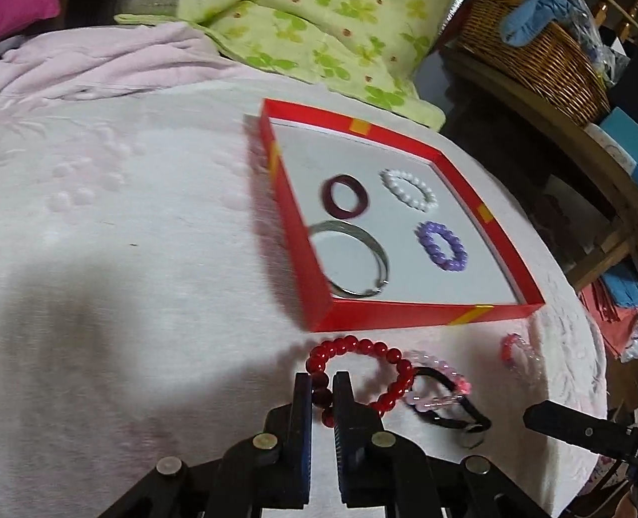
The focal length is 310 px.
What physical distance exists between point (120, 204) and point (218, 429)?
0.162 meters

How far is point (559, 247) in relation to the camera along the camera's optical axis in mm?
703

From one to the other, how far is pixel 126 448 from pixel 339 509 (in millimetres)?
103

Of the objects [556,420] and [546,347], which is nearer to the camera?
[556,420]

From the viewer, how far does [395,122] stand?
56.7 cm

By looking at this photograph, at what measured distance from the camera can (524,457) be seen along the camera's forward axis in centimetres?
15.8

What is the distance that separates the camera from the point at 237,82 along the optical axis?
43.7 centimetres

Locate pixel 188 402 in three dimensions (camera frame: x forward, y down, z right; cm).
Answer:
(11.9, 6.4, -6.0)

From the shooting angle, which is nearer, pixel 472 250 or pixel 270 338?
pixel 270 338

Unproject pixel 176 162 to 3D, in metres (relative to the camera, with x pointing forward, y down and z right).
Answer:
(0.229, -0.085, -0.118)

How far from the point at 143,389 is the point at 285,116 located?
308 mm

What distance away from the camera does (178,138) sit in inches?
9.93

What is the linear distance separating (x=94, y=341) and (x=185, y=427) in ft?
0.208

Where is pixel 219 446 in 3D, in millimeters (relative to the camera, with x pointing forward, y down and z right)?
(111, 81, -45)

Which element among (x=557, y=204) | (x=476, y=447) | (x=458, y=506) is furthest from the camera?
(x=557, y=204)

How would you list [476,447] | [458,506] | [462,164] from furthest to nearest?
[462,164] > [476,447] > [458,506]

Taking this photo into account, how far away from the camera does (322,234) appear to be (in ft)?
0.713

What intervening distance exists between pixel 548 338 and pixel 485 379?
0.552ft

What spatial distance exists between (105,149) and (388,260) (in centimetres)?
25.8

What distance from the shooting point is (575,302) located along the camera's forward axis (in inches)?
16.20

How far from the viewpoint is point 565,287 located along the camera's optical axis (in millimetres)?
428

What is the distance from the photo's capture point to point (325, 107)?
0.457m

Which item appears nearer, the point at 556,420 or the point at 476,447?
the point at 556,420
